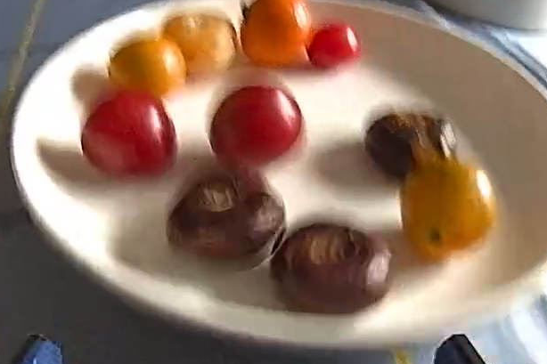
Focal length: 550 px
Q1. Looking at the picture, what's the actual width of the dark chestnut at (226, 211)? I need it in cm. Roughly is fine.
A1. 4 centimeters

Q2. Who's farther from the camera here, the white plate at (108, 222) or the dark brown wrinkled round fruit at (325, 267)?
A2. the white plate

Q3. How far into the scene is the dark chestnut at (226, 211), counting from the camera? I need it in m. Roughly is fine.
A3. 0.19 meters

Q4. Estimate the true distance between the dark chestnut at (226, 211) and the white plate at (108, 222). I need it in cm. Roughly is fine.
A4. 5 centimeters

